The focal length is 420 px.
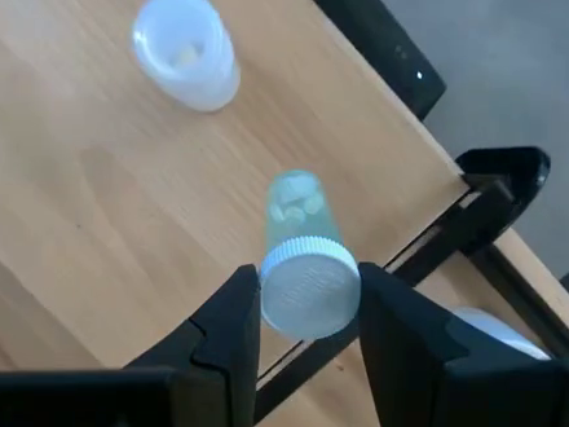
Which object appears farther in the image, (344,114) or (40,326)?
(40,326)

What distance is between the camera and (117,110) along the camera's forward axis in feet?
0.663

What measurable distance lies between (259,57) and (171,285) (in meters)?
0.121

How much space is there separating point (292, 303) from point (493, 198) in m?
0.115

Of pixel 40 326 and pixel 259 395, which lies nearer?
pixel 259 395

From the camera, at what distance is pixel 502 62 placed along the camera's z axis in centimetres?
116.8

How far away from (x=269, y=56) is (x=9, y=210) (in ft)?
0.491

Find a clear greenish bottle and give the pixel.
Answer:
(303, 268)

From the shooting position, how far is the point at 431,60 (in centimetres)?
116.1

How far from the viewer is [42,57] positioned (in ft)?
0.650

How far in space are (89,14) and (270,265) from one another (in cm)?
17.3

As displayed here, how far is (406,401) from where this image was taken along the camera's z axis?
0.071 metres

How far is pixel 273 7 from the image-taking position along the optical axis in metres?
0.200

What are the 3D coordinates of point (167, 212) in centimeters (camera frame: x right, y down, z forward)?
(-5.9, 0.0, 20.8)

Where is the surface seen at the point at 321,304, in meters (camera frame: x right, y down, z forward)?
(0.009, 0.022, 0.100)

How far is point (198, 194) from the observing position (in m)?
0.208

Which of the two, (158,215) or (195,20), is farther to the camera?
(158,215)

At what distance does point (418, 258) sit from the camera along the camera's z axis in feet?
0.577
